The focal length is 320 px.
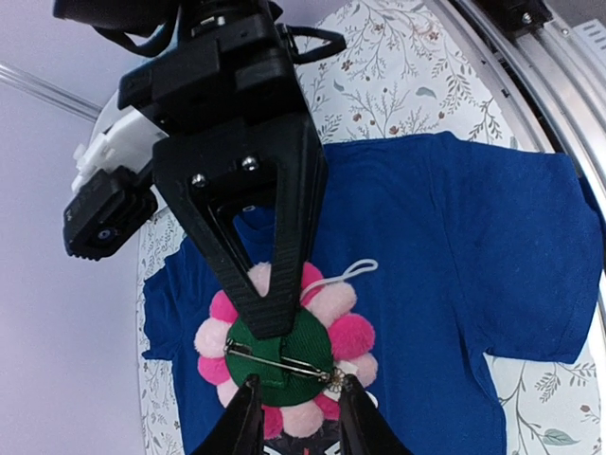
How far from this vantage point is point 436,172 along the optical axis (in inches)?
11.44

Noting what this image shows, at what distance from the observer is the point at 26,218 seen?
47.2cm

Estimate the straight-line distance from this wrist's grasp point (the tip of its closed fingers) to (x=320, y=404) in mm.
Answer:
20

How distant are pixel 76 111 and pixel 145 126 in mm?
708

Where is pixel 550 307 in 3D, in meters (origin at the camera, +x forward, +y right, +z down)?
(0.199, 0.201, 0.069)

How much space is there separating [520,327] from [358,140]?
0.258 metres

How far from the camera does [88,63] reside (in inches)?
21.13

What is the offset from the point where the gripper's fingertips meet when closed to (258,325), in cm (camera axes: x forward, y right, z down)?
(1.9, -1.5, -1.5)

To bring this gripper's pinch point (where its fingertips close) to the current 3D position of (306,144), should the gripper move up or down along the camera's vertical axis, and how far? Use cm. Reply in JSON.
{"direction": "up", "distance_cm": 7.9}

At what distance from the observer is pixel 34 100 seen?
0.534 m

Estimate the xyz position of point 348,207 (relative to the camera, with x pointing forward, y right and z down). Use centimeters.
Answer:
(34.4, 5.3, -1.6)

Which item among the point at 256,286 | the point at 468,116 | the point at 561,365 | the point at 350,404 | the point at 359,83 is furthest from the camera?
the point at 359,83

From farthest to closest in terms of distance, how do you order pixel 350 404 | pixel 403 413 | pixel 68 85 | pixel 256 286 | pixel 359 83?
pixel 68 85 → pixel 359 83 → pixel 403 413 → pixel 256 286 → pixel 350 404

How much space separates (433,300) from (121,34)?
0.993ft

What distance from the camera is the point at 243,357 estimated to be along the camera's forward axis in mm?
112

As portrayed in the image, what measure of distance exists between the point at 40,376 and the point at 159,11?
60.1 centimetres

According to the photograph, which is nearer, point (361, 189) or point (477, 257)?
point (477, 257)

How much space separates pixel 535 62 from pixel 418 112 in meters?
0.148

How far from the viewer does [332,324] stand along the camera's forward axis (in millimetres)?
110

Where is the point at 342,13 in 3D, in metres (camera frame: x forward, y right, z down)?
(0.453, 0.070, -0.342)

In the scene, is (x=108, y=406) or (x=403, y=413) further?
(x=108, y=406)

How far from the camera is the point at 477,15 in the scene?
0.985ft

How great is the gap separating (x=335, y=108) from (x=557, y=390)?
1.301 ft

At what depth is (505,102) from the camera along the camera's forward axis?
0.874ft

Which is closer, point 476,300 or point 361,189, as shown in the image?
point 476,300

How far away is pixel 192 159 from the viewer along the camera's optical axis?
117mm

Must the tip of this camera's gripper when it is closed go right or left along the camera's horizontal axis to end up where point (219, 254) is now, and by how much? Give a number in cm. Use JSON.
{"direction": "left", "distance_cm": 3.0}
